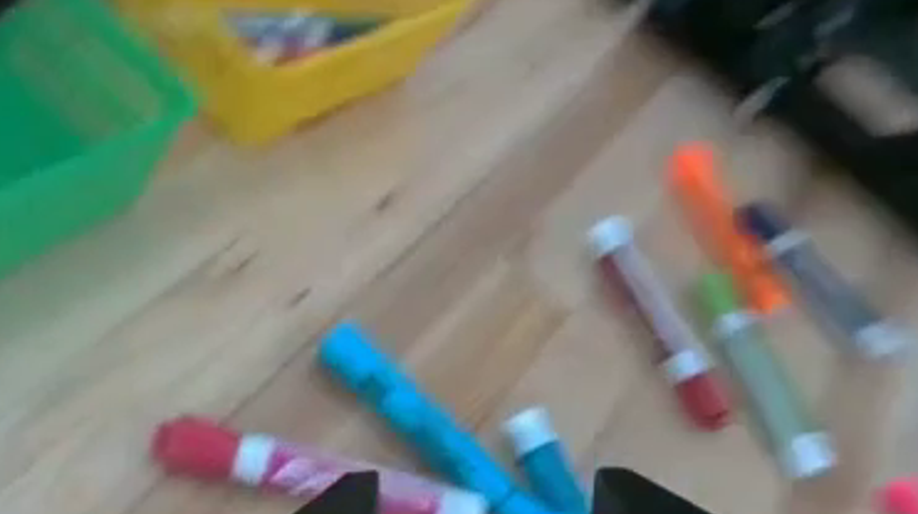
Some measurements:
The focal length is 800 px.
1. Quick question: the yellow-green cap @ (x=716, y=290) or the pink marker @ (x=199, y=448), which is farther from the gripper's fingertips?
The yellow-green cap
2. From the camera's view, does the pink marker @ (x=199, y=448) sit to the right or to the left of the green marker @ (x=802, y=448)?
Left
3. To place the yellow-green cap @ (x=716, y=290) at the green marker @ (x=802, y=448), would a person move it down or up in the picture?
Down
